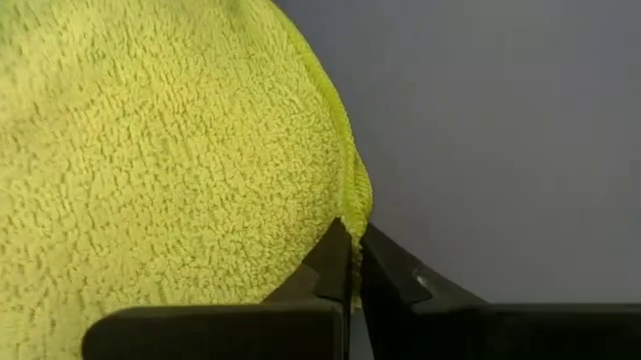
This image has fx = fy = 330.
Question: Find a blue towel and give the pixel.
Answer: not in the image

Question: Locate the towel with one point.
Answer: (170, 149)

